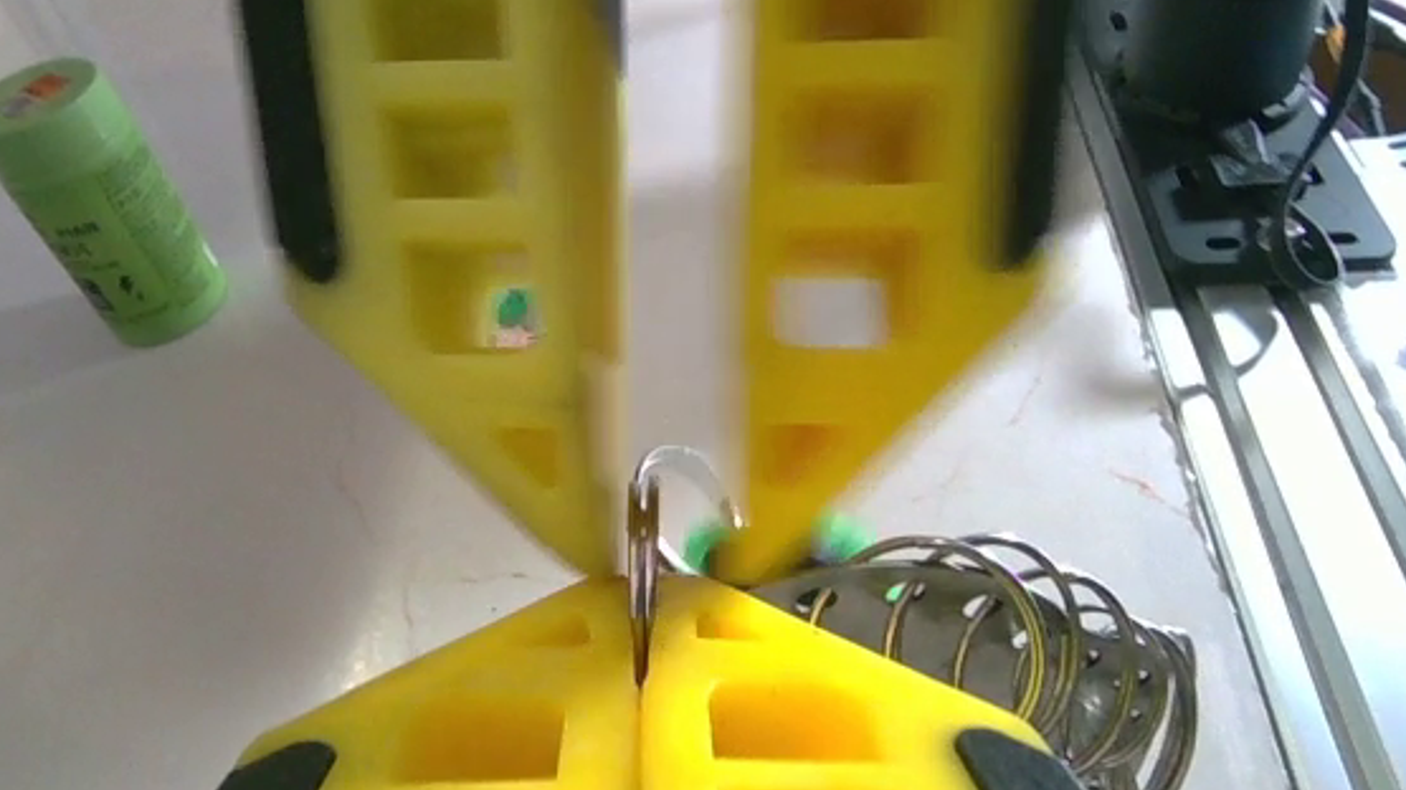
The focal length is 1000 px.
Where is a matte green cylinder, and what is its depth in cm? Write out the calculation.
Pixel: (92, 201)
Endpoints: (11, 73), (194, 328)
Size in the image = sqrt((194 - 11)**2 + (328 - 73)**2) = 314 px
True size ~ 11.6 cm
Depth = focal length * true size / size in the image = 1000 * 11.6 / 314 = 36.9 cm
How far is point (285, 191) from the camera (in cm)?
8.1
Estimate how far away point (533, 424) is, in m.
0.083
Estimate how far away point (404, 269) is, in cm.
8.1
